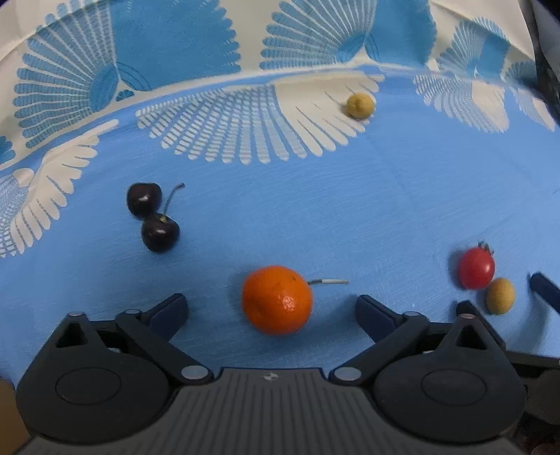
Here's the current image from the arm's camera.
Can you tell how far the spot at 202,109 is from the camera? No need to be exact. 9 inches.
Need the camera-distance difference: the spot at 283,83 minus the spot at 226,326. No need to be exact. 4 inches.
I'd like to know the distance between the spot at 283,83 and the spot at 163,362. No need to be exact. 11 inches.
how far away is the spot at 348,110 from the camera in this shot
No need to be exact. 9 inches.
Figure out whether the spot at 163,362 or the spot at 294,194 is nearer the camera. The spot at 163,362.
What's the depth to the spot at 231,171? No need to be exact. 8 inches.
